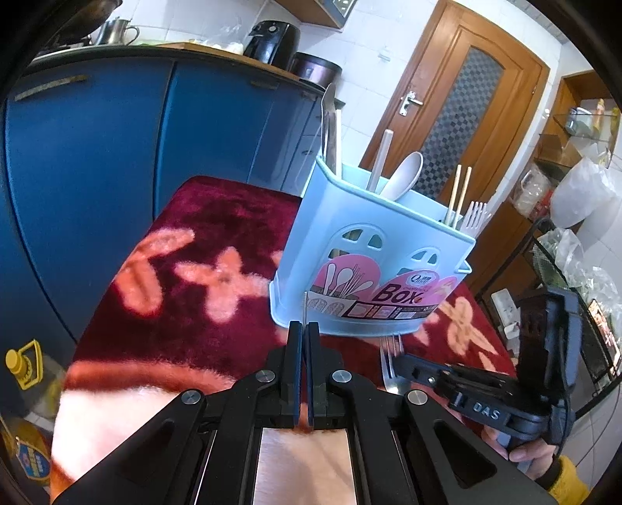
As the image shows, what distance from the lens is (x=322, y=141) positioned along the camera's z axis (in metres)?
0.158

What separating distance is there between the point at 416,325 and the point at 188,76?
26.19 inches

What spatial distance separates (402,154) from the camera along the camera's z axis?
4.241 feet

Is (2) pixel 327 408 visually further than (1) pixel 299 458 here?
No

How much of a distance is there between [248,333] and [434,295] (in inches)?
7.24

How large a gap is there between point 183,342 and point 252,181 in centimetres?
95.3

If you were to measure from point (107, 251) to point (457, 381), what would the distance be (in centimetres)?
71.0

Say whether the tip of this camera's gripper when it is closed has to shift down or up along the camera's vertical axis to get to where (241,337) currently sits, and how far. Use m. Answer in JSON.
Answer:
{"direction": "down", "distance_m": 0.024}

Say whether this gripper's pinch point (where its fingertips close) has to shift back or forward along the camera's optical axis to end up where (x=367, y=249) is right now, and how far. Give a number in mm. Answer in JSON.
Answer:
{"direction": "forward", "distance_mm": 34}

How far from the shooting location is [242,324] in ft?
0.649

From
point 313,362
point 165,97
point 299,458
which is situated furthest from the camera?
point 165,97

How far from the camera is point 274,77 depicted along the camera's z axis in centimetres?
63.8

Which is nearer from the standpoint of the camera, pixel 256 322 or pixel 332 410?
pixel 332 410

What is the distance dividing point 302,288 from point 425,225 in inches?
4.12

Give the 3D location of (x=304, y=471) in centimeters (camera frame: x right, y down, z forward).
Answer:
(-0.1, 13.6, 11.6)

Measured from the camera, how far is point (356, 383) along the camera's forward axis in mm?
74

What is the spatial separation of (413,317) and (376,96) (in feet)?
4.938

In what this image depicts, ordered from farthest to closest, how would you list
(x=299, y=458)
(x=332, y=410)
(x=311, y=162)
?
(x=311, y=162)
(x=299, y=458)
(x=332, y=410)

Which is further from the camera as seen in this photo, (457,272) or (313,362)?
(457,272)

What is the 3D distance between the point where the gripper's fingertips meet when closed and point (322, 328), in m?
0.094

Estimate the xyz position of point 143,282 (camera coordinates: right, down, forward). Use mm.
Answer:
(-150, 15, 185)

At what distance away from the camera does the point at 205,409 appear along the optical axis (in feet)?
0.208

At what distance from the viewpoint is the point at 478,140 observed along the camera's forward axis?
1049 millimetres

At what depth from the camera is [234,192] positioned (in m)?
0.370

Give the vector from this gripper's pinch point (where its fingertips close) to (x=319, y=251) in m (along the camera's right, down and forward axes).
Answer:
(0.010, -0.045, 0.035)

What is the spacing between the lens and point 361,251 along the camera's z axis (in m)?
0.165

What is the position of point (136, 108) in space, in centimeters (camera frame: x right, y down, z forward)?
(-35.1, -32.7, 32.1)
